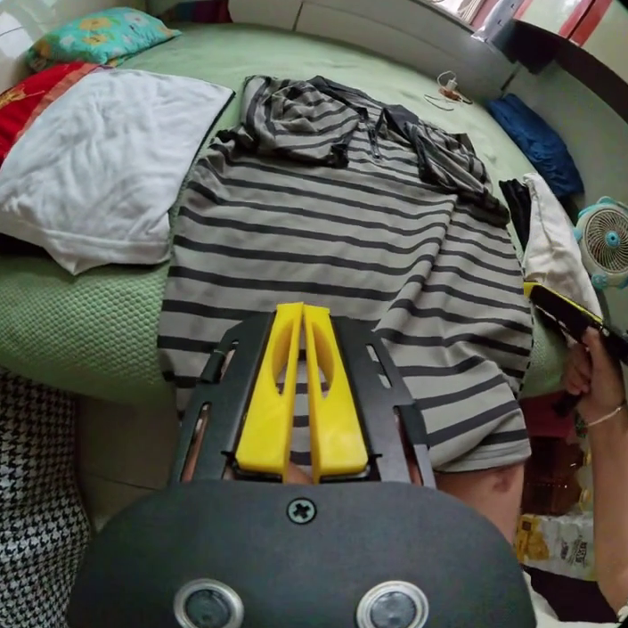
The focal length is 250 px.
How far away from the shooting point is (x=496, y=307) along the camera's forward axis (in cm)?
37.6

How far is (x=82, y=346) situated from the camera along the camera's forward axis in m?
0.229

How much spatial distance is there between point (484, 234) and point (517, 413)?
36.9 cm

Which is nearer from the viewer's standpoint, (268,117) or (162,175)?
(162,175)

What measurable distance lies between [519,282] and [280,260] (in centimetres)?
48.2

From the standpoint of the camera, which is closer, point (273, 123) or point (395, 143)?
point (273, 123)

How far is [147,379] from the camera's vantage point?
0.854ft

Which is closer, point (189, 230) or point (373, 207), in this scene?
point (189, 230)

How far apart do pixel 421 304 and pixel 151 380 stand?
37.4cm

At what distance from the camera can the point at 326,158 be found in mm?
390

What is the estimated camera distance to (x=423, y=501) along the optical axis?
4.7 centimetres

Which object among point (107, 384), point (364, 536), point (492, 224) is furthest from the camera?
point (492, 224)

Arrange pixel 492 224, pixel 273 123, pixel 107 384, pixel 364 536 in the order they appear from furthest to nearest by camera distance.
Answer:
pixel 492 224
pixel 273 123
pixel 107 384
pixel 364 536

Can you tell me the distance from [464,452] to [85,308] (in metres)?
0.475

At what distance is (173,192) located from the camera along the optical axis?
0.939 ft

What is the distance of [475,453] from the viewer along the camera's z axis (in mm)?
217

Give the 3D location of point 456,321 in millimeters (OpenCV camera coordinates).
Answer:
(219, 10, 349)

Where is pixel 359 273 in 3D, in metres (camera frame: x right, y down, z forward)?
(0.061, -0.055, 0.331)

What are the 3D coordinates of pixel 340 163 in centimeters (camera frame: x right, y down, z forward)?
(4.8, -26.6, 39.5)

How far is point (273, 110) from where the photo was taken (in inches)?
15.60

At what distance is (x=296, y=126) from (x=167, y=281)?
1.179ft

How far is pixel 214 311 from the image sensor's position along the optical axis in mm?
277

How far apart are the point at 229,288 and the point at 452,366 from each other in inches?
12.37
